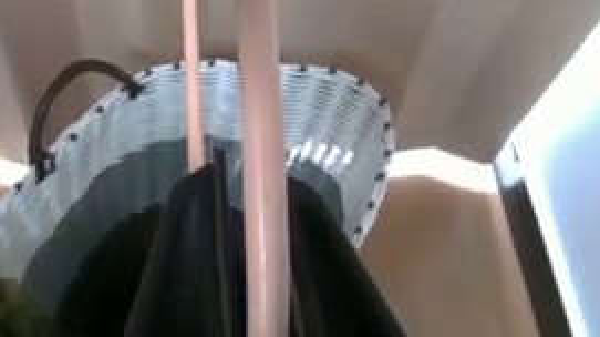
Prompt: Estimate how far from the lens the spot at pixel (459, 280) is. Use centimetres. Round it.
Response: Depth: 126 centimetres.

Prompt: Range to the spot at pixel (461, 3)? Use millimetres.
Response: 979 millimetres, roughly.

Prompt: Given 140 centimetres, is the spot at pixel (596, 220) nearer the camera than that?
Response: yes

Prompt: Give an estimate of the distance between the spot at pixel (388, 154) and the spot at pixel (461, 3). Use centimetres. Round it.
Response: The distance is about 30 centimetres.

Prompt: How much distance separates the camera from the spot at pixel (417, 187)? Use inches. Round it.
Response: Close to 52 inches.

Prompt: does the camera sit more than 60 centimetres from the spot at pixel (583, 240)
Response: yes

